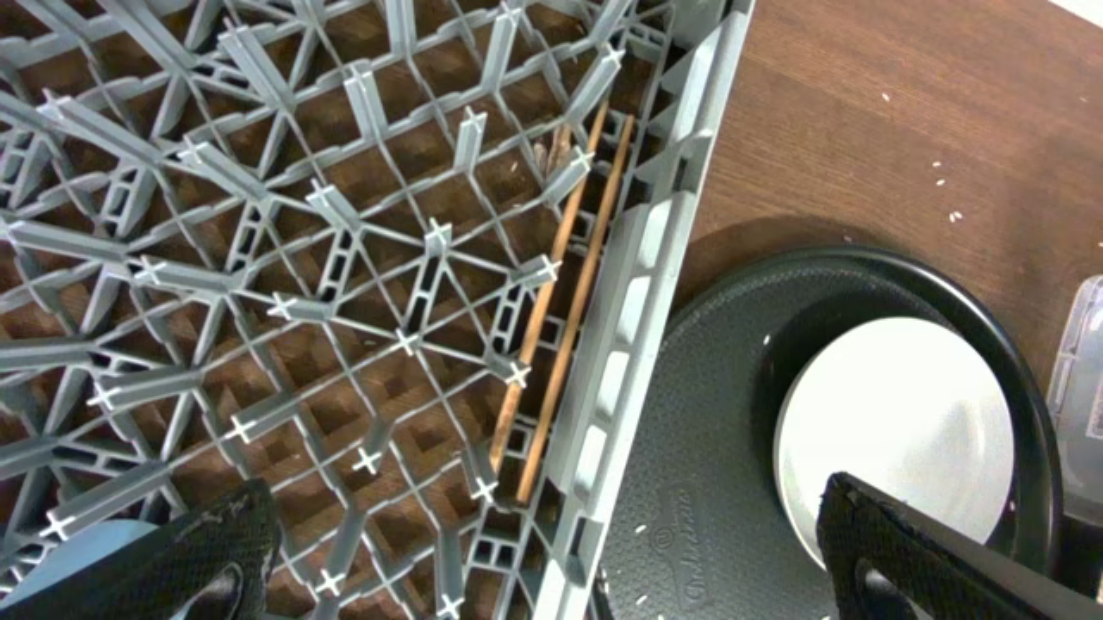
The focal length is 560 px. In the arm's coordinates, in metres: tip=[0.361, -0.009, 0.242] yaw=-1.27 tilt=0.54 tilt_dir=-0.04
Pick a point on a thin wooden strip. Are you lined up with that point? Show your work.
Thin wooden strip: pixel (588, 274)
Going straight down, the gripper lands at: (468, 387)
Offset right in the image ≈ 0.070 m
Offset up in the image ≈ 0.068 m
Image right, in the arm's axes = (cos(yaw), sin(yaw)) = (cos(-1.27), sin(-1.27)) = (0.296, -0.955)
Image up, in the arm's axes = (-sin(yaw), cos(yaw)) = (0.955, 0.296)
Move = offset right × image right + offset up × image up = 0.070 × (0.296, -0.955) + 0.068 × (0.955, 0.296) = (0.086, -0.047) m
New position = tip + move = (0.361, -0.009) + (0.086, -0.047) = (0.447, -0.056) m
Length of the move = √(0.086² + (-0.047)²) = 0.098 m
Lined up (within 0.02 m)? 0.098 ≥ 0.02, so no
